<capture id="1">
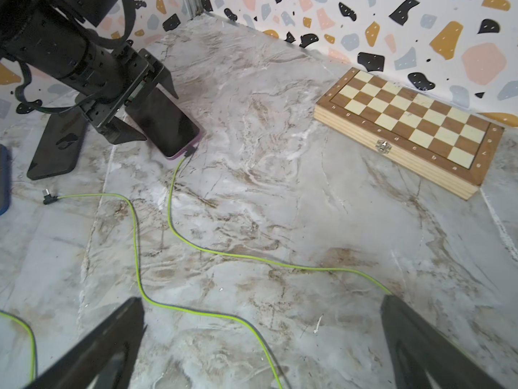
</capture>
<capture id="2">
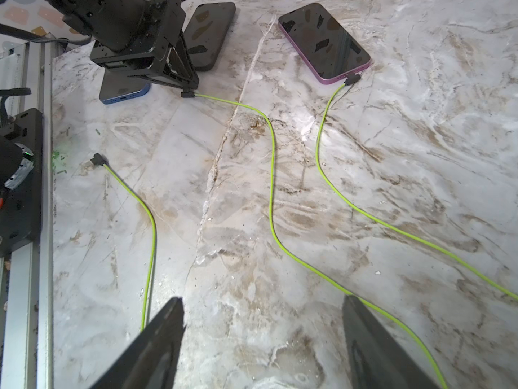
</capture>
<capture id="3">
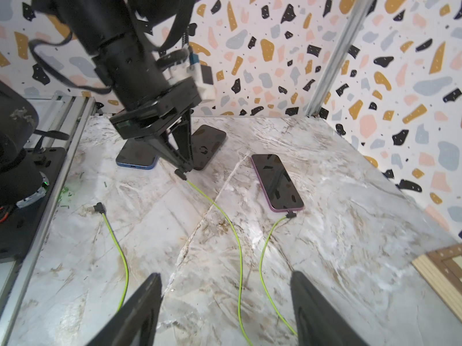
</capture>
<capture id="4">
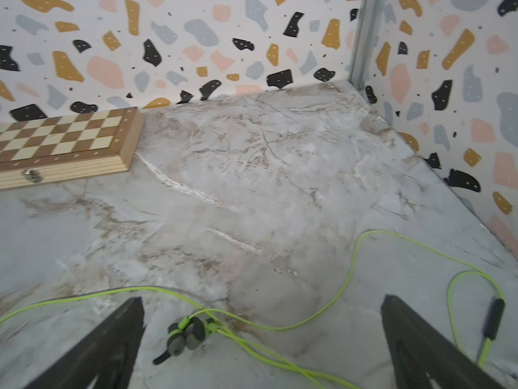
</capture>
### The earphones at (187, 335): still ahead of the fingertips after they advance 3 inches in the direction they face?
no

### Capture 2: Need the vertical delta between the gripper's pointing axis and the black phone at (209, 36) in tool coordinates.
up: 3.7 inches

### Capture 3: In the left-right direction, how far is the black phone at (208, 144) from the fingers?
left: 1.8 inches

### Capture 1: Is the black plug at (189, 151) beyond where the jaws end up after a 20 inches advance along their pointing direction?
no

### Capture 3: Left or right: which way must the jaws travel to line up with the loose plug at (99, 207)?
left

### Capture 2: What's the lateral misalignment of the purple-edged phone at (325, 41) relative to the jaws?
right: 3.2 inches

